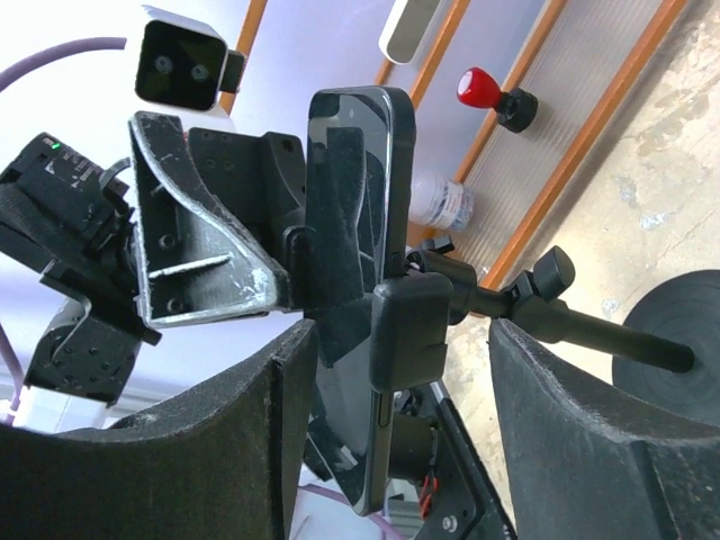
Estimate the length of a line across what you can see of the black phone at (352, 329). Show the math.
True span ≈ 14.1 cm
Endpoints: (345, 493), (363, 86)
Span in pixels = sqrt((363 - 345)^2 + (493 - 86)^2) = 407 px
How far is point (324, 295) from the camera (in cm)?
18.2
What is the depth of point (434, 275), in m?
0.148
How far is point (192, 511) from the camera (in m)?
0.063
